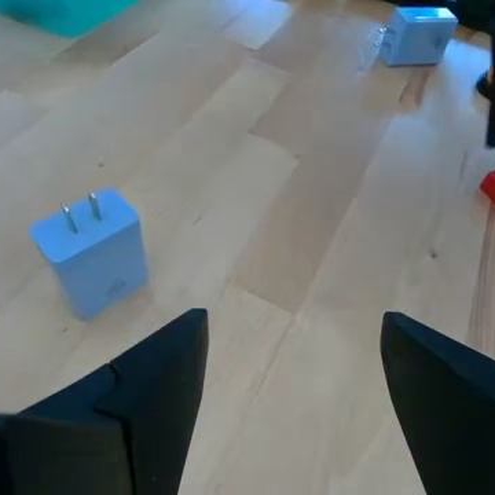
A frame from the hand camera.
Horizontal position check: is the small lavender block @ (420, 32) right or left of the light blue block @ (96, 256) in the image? right
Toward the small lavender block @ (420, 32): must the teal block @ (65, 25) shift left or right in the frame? right
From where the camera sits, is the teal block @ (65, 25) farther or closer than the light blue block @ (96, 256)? farther
